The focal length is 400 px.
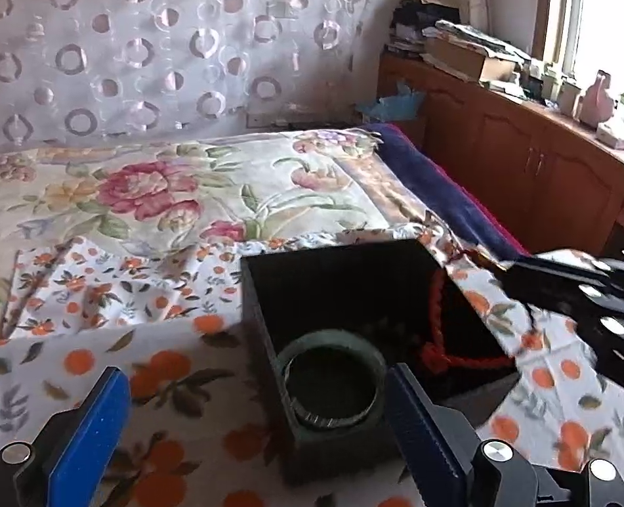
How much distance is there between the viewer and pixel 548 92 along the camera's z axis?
148.8cm

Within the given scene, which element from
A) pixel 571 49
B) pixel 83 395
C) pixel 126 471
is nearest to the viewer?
pixel 126 471

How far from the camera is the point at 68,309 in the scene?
0.57m

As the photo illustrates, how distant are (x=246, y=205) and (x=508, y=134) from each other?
1119 mm

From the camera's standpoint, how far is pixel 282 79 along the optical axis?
1.93 meters

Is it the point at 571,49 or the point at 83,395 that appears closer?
the point at 83,395

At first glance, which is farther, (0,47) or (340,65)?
(340,65)

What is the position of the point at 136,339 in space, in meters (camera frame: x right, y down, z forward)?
(-0.118, 0.058, 0.251)

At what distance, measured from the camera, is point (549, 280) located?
0.16 metres

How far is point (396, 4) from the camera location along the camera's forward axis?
1.90 meters

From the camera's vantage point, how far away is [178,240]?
0.81 m

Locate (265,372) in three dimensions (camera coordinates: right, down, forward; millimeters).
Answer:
(-23, 60, 198)

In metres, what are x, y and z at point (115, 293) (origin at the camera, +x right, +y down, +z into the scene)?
(-0.318, 0.065, 0.602)

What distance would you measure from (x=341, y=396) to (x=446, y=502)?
16.1 centimetres

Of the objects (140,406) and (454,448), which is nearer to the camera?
(454,448)

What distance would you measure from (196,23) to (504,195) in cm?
155.7

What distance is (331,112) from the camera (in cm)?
210.3

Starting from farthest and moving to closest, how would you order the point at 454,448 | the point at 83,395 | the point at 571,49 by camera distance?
1. the point at 571,49
2. the point at 83,395
3. the point at 454,448

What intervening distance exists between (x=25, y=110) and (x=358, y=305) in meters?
1.96

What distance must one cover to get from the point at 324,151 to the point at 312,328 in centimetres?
104.4

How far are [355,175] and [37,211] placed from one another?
0.86 metres

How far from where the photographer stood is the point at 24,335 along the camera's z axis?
502 millimetres

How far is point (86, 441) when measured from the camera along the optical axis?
2.89 inches
